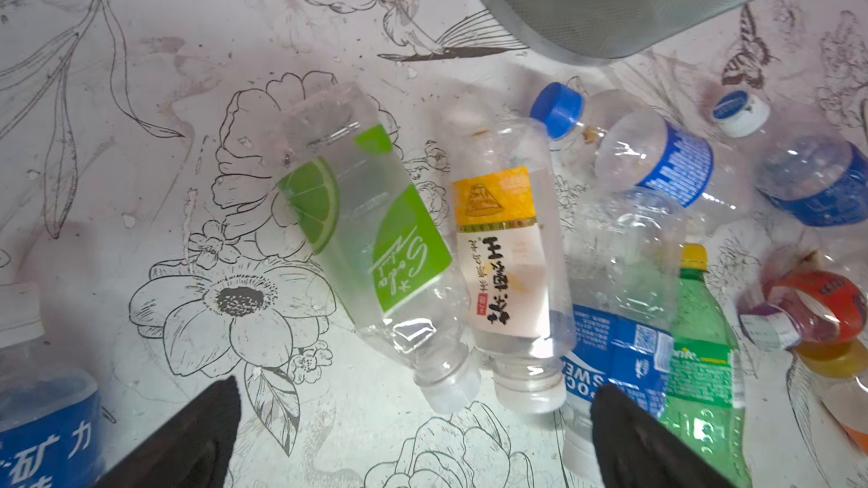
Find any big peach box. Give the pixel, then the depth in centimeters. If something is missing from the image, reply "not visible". not visible
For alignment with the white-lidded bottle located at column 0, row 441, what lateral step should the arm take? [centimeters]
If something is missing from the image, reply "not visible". Left 13.7 cm.
